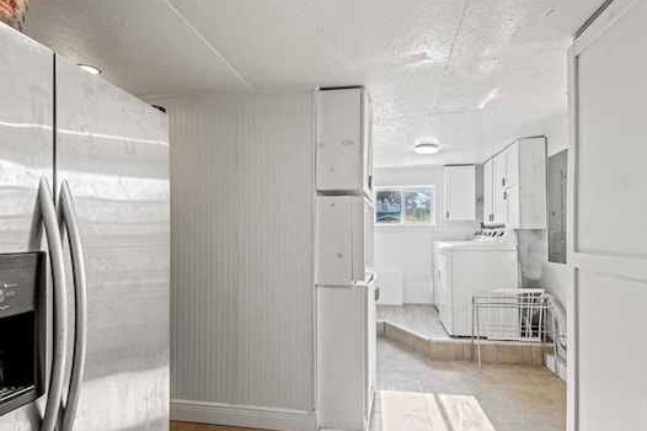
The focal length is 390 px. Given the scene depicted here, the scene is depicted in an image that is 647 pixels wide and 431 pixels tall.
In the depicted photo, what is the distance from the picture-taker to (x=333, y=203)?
2387 millimetres

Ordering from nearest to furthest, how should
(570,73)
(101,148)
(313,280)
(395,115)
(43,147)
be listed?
1. (43,147)
2. (101,148)
3. (570,73)
4. (313,280)
5. (395,115)

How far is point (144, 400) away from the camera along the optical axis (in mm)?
1203

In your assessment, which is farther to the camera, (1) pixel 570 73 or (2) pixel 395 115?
(2) pixel 395 115

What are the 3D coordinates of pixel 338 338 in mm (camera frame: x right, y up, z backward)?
(94, -746, -2359)

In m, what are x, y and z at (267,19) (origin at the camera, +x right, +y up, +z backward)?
(-0.23, 0.80, -1.64)

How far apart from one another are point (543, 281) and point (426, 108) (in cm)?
228

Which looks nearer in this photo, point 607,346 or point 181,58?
point 607,346

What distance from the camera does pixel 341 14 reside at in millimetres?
1595

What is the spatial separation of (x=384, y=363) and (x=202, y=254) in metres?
2.05

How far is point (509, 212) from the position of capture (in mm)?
4013

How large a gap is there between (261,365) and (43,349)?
5.52 feet

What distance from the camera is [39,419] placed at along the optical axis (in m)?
0.85

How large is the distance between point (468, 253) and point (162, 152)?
337 cm

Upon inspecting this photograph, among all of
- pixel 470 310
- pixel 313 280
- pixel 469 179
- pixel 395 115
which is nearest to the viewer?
pixel 313 280

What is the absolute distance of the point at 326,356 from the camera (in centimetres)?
237

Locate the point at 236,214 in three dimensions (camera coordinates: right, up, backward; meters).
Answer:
(-0.55, 0.00, -2.48)

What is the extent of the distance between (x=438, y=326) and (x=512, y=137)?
7.01ft

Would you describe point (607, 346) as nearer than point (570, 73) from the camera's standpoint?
Yes

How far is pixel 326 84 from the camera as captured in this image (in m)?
2.36

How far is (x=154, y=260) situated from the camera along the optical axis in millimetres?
1284

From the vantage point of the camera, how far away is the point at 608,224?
1528 mm

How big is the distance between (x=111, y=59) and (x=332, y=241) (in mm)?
1524
